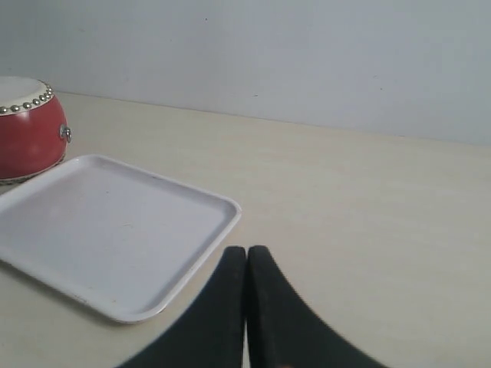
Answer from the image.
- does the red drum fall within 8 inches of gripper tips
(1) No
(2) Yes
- 1
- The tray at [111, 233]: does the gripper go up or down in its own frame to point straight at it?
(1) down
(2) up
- 1
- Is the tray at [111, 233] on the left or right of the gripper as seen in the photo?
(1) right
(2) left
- 2
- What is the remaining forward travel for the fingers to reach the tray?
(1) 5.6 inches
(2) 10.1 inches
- 2
